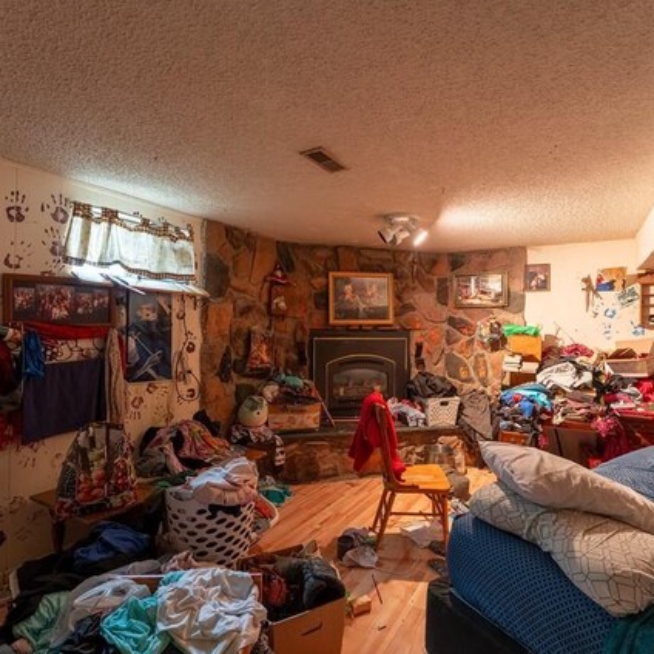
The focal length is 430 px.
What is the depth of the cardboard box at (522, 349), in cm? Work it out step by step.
Endpoints: (507, 347), (542, 347)
Actual span: about 32.6 cm
Span in pixels = 542 - 507 = 35 px
Distance = focal length * actual span / span in pixels = 430 * 32.6 / 35 = 400.5 cm
